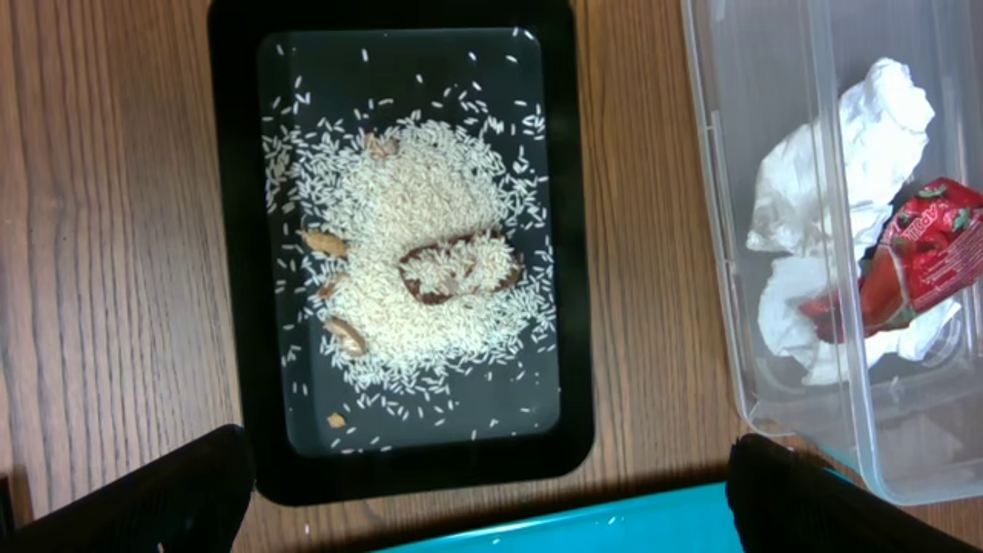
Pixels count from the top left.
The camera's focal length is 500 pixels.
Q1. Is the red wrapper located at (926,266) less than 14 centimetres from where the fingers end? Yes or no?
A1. No.

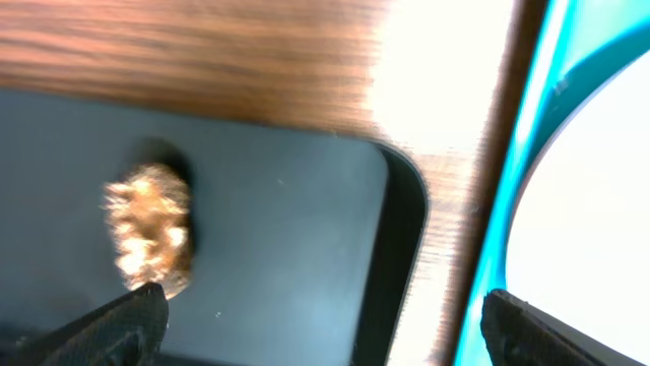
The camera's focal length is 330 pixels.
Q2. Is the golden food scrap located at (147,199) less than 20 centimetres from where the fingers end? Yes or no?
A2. Yes.

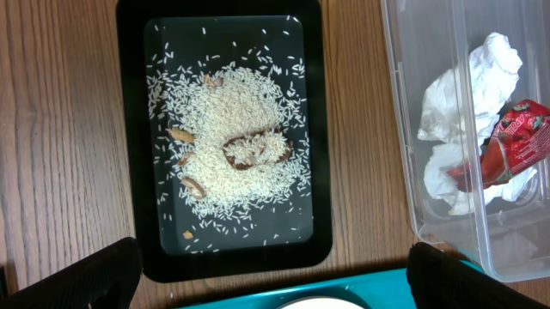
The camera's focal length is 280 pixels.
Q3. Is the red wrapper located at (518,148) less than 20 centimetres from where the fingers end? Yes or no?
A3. No.

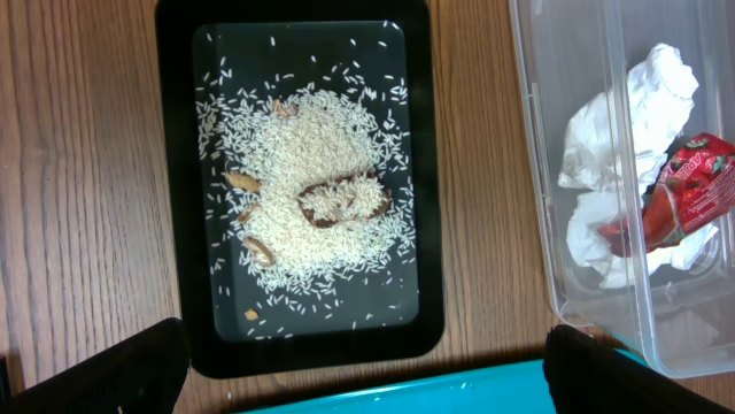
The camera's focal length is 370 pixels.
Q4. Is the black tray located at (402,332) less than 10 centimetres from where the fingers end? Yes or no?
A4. No.

